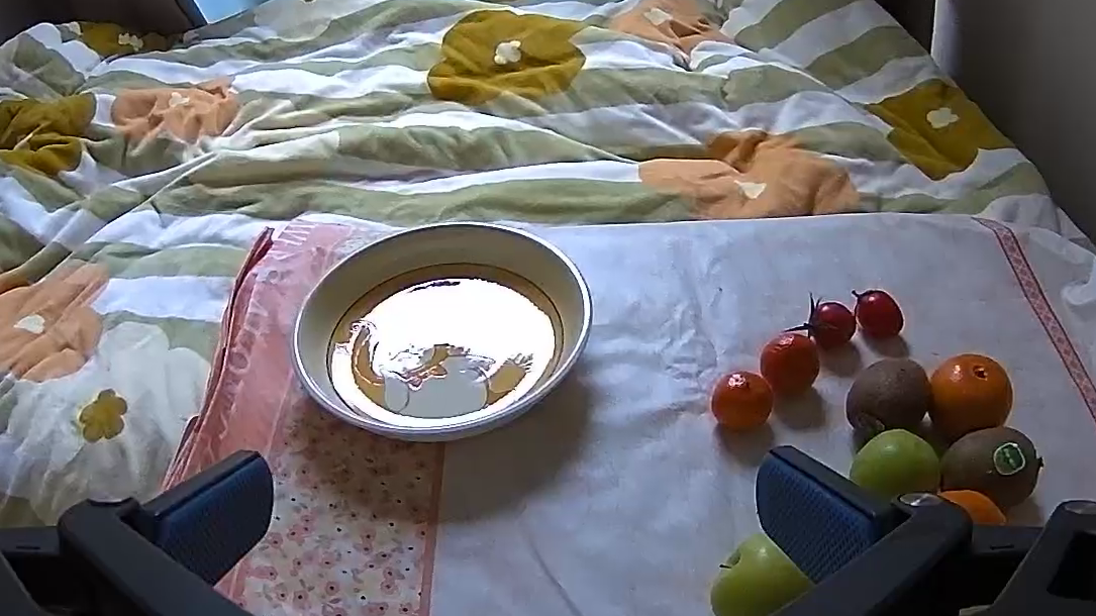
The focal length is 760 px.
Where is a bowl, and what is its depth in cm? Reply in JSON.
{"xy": [432, 334], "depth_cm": 51.9}
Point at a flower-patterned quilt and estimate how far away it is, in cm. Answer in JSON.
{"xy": [17, 352], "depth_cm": 80.9}
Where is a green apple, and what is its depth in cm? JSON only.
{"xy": [898, 462], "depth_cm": 36.5}
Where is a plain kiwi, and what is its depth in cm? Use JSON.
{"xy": [887, 398], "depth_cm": 40.6}
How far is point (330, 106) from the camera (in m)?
1.153
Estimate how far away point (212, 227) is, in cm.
99.9
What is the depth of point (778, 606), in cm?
31.5
